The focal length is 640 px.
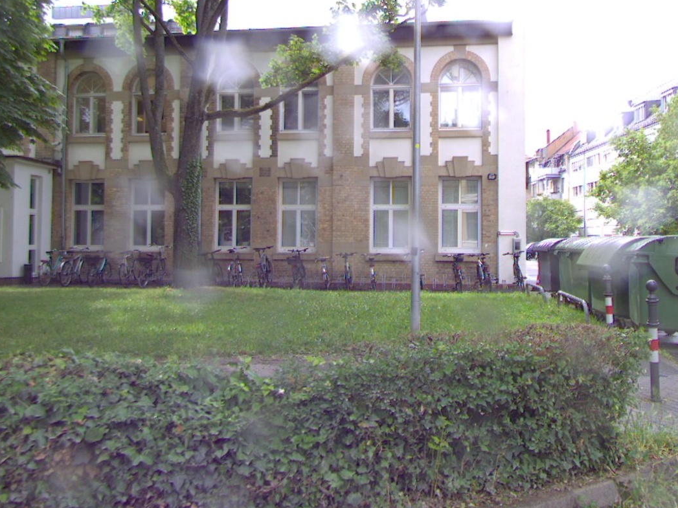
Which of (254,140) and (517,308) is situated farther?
(254,140)

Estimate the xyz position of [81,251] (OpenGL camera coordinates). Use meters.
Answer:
(-8.41, 0.09, -20.73)

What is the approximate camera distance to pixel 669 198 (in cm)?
3149

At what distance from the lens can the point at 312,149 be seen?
1984 cm

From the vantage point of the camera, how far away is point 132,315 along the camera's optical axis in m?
9.37

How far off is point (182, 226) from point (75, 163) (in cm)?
846

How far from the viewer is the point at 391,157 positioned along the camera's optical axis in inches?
764

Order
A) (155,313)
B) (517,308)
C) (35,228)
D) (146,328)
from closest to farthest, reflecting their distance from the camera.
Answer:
(146,328)
(155,313)
(517,308)
(35,228)

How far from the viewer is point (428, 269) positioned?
19423 millimetres

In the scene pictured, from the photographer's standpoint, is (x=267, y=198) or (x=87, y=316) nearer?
(x=87, y=316)

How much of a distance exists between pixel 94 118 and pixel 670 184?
26346mm

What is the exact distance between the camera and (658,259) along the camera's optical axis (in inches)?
332

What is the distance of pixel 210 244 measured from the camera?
20.3 m

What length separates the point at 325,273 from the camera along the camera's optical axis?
1907cm

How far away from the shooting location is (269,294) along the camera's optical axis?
1264cm

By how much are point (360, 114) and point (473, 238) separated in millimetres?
5078

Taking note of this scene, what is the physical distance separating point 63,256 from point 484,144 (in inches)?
508

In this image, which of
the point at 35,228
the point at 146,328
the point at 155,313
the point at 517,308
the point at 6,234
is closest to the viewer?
the point at 146,328

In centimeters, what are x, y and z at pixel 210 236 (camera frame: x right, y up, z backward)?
(-411, 55, -2032)

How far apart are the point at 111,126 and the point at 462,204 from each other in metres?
11.6

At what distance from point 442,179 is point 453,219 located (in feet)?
4.13

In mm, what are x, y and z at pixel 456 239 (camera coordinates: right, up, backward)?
(3595, 424, -19566)

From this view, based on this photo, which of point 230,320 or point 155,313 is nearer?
point 230,320
